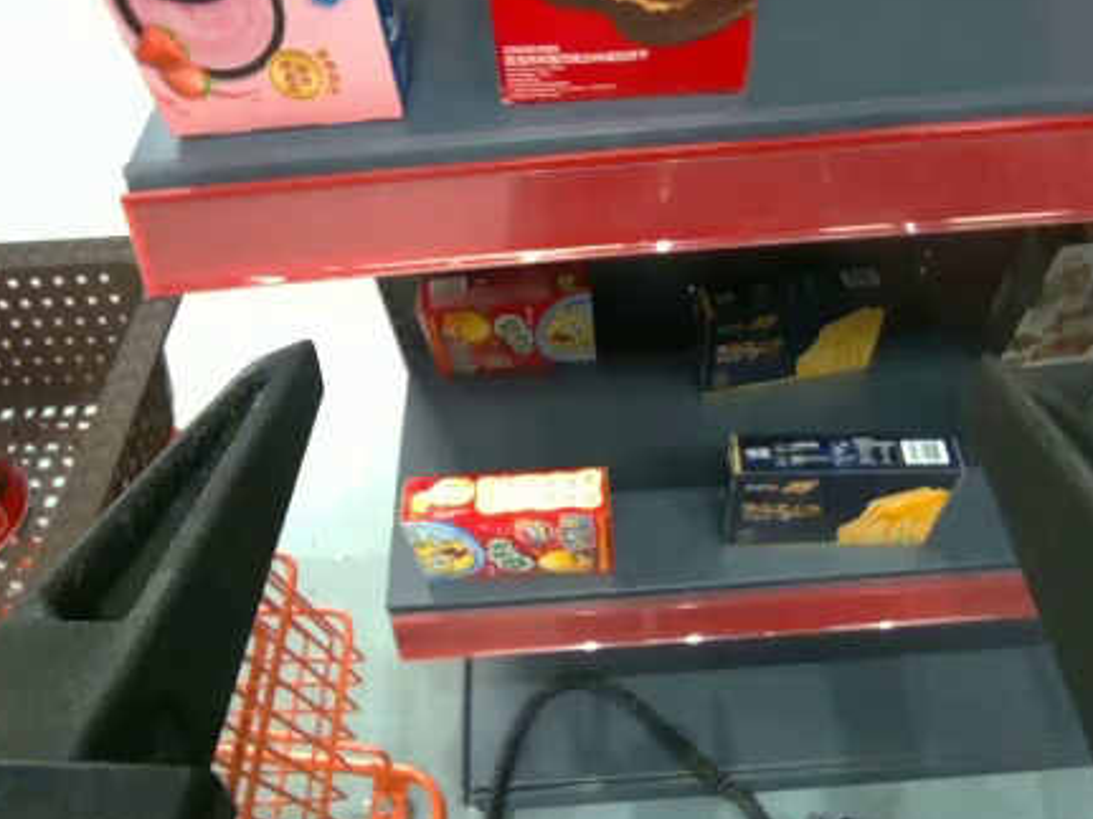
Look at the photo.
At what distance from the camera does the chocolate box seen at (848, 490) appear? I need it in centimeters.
That's 58.9 cm.
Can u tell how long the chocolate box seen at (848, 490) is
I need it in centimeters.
I'd say 15.7 cm.
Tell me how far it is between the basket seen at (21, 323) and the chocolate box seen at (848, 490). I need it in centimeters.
Looks like 49.8 cm.
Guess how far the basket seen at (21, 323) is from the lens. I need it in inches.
That's 14.8 in.
